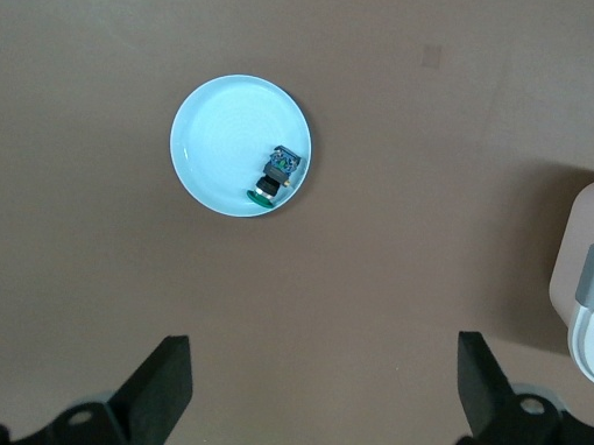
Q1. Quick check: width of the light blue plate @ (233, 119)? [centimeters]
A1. Around 18.5 cm across.

